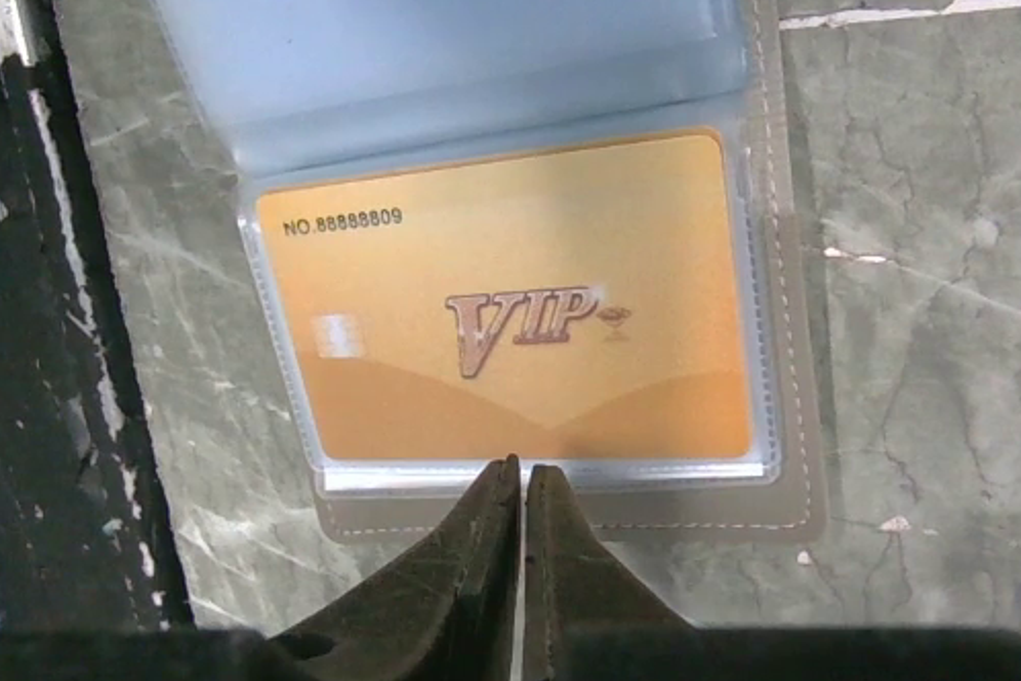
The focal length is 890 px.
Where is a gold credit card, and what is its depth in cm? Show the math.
Position in the image: (505, 288)
Edges: (486, 160), (527, 457)
Size in the image = √((527 - 486)² + (457 - 160)²) = 300 px
Physical size ≈ 5.3 cm
Depth = focal length × physical size / size in the image = 890 × 5.3 / 300 = 15.7 cm
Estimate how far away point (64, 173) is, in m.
0.19
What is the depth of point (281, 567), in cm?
20.6
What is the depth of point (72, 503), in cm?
22.2
